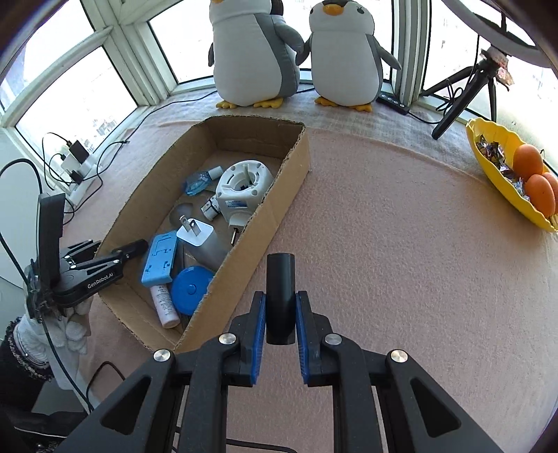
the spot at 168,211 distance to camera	10.5 inches
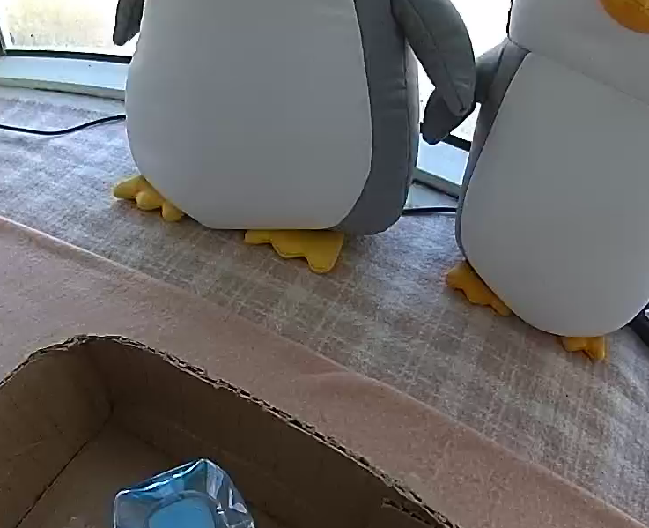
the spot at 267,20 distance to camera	9.7 inches
